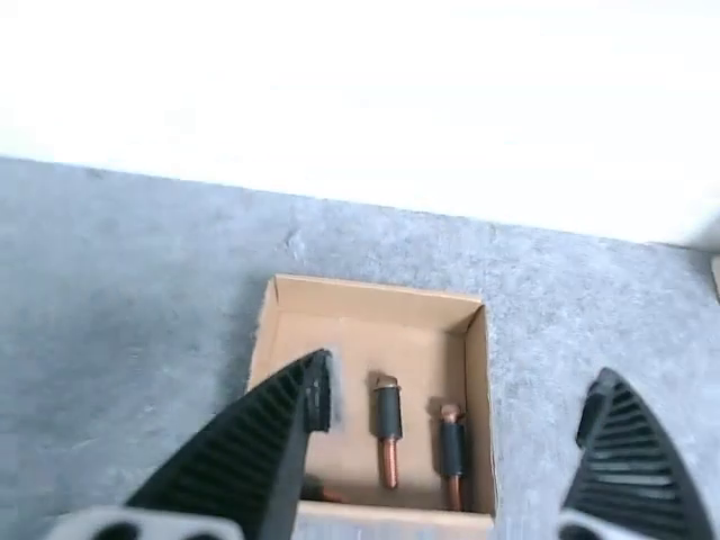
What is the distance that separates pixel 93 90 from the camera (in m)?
0.389

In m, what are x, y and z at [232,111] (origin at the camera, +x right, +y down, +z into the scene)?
(-0.108, -0.123, 0.394)

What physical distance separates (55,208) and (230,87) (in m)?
0.194

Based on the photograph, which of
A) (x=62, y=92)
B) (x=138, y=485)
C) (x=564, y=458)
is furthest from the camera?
(x=62, y=92)

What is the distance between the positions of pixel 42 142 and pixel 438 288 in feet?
1.198

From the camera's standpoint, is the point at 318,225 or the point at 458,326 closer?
the point at 458,326

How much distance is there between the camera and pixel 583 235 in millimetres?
468

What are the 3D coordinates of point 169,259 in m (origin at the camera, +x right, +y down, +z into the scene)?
(-0.167, -0.009, 0.419)

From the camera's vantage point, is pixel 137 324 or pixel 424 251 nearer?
pixel 137 324

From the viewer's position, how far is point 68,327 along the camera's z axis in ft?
1.246

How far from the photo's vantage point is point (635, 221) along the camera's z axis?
1.487 ft

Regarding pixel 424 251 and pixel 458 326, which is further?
pixel 424 251

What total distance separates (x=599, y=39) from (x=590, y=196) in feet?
0.489

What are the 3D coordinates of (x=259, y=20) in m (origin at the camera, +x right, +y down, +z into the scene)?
(-0.073, -0.161, 0.328)

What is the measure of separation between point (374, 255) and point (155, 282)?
7.02 inches

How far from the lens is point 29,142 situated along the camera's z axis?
0.443m

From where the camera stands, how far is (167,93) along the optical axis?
386 millimetres

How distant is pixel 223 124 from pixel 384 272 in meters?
0.177

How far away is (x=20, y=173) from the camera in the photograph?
17.75 inches

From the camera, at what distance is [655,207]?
17.18 inches

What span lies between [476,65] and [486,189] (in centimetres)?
12.4

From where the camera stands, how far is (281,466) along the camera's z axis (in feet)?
0.294

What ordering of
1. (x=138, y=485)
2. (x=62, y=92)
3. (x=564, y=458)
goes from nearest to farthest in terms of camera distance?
(x=138, y=485) → (x=564, y=458) → (x=62, y=92)
